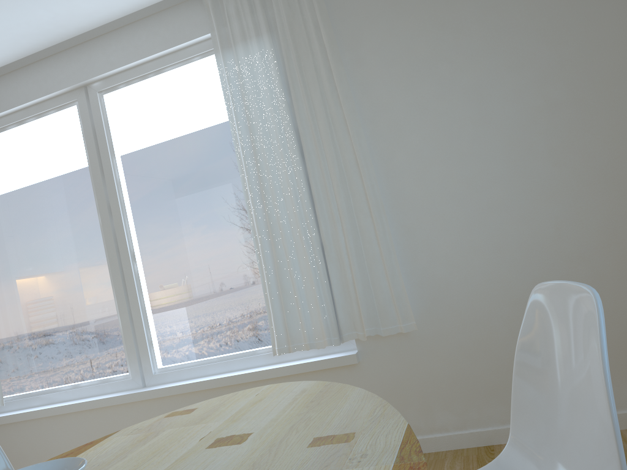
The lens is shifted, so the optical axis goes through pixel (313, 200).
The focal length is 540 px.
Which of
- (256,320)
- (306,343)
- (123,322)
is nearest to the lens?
(306,343)

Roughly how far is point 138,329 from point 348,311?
136cm

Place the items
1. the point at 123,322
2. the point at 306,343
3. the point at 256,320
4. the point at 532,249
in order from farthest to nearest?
the point at 123,322
the point at 256,320
the point at 306,343
the point at 532,249

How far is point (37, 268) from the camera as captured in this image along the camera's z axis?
11.7ft

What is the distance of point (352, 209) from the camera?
9.13 feet

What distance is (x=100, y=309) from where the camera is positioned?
3.41 m

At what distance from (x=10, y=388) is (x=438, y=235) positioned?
298cm

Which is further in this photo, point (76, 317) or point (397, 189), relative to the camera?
point (76, 317)

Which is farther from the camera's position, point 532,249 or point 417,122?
point 417,122

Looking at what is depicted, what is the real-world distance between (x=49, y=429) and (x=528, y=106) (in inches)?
133

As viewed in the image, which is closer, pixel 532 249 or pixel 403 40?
pixel 532 249

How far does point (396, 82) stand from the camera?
2804mm

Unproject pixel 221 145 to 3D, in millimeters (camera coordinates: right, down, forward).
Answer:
(-539, -323, 3193)

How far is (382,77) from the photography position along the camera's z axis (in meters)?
2.83

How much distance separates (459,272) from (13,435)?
9.80ft

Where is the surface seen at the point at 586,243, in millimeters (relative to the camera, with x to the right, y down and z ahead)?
(1269, 198, 2522)

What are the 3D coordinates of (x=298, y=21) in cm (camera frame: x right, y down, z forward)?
(-8, -96, 291)

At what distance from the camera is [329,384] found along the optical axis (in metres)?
1.51

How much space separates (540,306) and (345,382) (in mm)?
1741

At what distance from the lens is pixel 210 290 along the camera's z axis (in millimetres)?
3189

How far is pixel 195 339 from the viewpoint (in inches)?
126

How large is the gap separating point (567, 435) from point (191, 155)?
256 centimetres

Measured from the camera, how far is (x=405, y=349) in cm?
275
